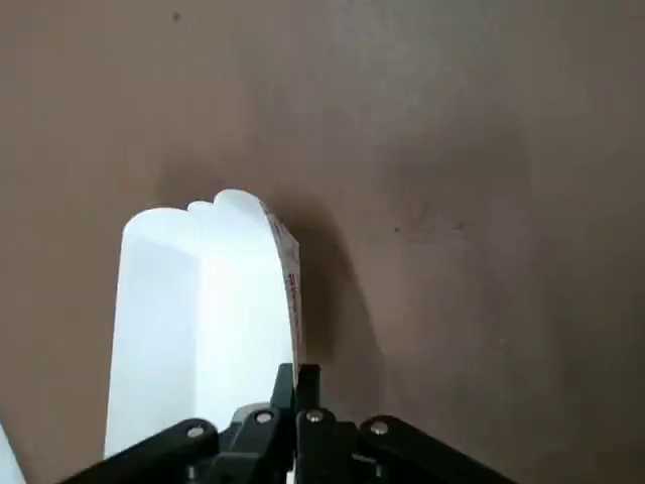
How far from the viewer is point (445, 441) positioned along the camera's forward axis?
0.201m

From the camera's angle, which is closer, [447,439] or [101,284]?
[447,439]

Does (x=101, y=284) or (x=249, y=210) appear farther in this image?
(x=101, y=284)

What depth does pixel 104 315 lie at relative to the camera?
0.875 feet

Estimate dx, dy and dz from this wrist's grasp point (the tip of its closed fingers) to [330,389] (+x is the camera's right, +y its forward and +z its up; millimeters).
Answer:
(12, 62, -27)

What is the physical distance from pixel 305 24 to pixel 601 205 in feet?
0.485

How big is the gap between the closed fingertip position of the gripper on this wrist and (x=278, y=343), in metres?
0.034

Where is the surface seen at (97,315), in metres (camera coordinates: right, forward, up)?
(-0.157, 0.269, -0.050)

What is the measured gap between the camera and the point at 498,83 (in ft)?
0.515

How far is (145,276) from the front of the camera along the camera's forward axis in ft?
0.625

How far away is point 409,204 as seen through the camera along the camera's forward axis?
0.591 ft

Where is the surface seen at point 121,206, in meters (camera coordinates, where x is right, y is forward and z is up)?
(-0.124, 0.239, 0.023)

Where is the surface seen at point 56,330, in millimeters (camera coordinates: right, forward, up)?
(-199, 288, -64)

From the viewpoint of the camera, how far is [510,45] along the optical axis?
153 millimetres

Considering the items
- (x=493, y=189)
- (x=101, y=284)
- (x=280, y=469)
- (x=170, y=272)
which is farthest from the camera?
(x=101, y=284)

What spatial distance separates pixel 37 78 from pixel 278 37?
164 mm

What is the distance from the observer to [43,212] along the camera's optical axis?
0.263 metres

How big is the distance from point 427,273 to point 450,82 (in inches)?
3.34

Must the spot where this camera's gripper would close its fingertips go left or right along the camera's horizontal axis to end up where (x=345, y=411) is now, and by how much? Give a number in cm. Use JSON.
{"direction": "right", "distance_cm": 2.0}

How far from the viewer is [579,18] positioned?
0.144 metres

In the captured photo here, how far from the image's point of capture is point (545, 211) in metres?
0.162

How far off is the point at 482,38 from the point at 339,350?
0.160 meters

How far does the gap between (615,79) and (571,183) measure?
4.0cm

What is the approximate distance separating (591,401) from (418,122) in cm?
14.6

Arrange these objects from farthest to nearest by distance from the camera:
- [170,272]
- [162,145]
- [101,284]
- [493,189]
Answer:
[101,284] → [162,145] → [170,272] → [493,189]

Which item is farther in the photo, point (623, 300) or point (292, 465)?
point (623, 300)

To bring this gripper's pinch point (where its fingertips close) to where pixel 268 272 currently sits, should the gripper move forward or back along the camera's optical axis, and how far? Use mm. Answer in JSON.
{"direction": "forward", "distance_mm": 35}
